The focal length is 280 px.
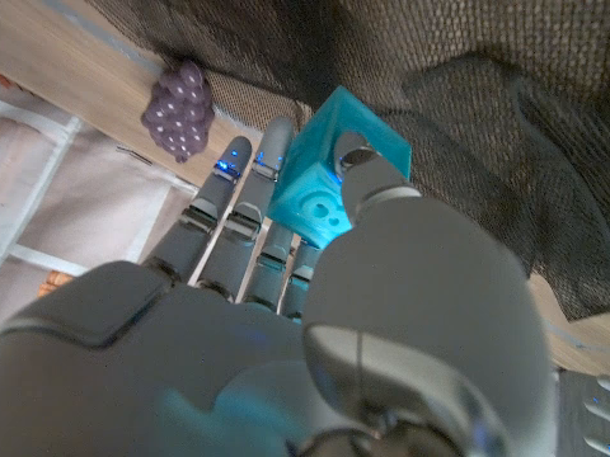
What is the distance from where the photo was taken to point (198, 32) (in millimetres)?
223

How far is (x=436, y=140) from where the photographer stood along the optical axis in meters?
0.244

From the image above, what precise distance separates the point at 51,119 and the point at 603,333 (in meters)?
0.948

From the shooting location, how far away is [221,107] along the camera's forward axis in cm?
30.1

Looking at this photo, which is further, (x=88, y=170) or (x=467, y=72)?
(x=88, y=170)

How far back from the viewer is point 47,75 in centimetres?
36.2

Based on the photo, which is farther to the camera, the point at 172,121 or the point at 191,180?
the point at 191,180

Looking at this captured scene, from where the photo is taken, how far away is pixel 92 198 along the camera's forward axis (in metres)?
0.460

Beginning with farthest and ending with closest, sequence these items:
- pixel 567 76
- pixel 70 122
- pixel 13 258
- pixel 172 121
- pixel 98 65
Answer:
pixel 70 122, pixel 13 258, pixel 98 65, pixel 172 121, pixel 567 76

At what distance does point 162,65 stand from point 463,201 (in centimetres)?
32.1

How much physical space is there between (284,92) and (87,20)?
20.6cm

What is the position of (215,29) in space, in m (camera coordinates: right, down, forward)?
(-0.071, -0.143, 0.217)

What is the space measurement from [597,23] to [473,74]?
0.164 feet

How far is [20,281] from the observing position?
1.309ft

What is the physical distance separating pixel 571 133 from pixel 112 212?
57.8 centimetres

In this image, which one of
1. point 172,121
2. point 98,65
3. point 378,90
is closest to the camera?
point 378,90

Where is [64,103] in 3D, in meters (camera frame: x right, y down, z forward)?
(-0.393, -0.189, 0.422)

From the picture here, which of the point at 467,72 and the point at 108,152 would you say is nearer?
the point at 467,72

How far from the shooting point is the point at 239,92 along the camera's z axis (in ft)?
0.894

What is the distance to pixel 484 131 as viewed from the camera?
22.2 cm

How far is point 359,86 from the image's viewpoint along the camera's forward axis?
0.737 feet

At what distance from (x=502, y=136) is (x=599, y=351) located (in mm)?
563

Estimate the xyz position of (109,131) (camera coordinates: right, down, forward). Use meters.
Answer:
(-0.335, -0.154, 0.451)
